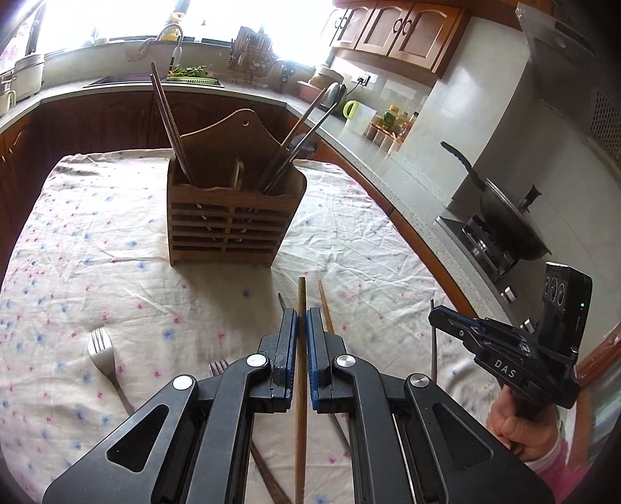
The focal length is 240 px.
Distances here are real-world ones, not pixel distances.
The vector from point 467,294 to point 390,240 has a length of 22.3 centimeters.
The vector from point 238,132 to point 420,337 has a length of 39.7 centimeters.
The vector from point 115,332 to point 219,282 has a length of 14.5 centimeters.
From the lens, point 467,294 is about 43.3 centimeters away.
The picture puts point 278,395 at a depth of 6.3 centimeters.
